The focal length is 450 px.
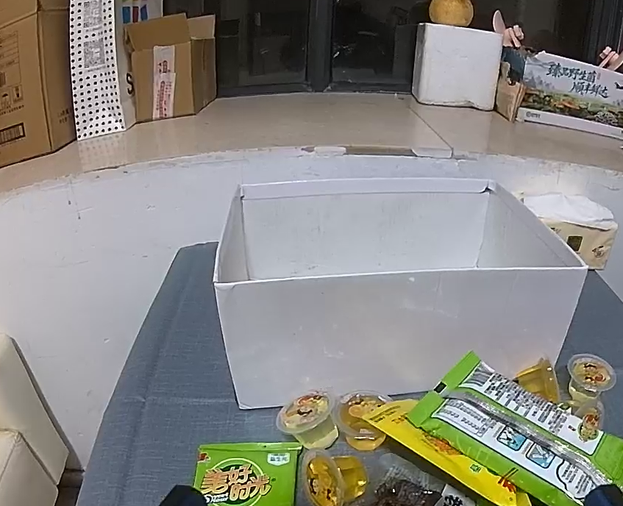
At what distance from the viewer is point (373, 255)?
520 millimetres

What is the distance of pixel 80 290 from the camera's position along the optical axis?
0.662 meters

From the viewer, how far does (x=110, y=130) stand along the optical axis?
0.806 metres

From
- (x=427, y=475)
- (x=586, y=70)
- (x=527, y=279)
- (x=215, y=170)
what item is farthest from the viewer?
(x=586, y=70)

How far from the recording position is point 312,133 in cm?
64.8

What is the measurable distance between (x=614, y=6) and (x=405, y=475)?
4.004 ft

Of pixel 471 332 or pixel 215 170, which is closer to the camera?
pixel 471 332

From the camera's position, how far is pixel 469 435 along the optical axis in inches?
10.00

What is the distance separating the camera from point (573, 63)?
75.7 centimetres

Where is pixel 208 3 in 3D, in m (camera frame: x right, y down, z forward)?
(-0.274, -0.619, 0.971)

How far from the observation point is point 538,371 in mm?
333

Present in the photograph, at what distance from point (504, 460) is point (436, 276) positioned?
131 mm

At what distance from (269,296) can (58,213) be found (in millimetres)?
476

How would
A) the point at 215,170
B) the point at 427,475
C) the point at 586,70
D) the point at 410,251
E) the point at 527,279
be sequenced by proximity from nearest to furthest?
the point at 427,475 → the point at 527,279 → the point at 410,251 → the point at 215,170 → the point at 586,70

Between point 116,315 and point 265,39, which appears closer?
point 116,315

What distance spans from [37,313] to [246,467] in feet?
1.937

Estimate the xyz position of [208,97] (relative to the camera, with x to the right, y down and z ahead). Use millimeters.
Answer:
(-237, -353, 959)

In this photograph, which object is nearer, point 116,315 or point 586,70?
point 116,315

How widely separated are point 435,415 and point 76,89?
85.1 centimetres

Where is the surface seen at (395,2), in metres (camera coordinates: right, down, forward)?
(0.164, -0.614, 0.961)

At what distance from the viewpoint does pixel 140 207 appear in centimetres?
60.5

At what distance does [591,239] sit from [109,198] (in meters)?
0.654

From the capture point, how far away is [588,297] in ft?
1.585
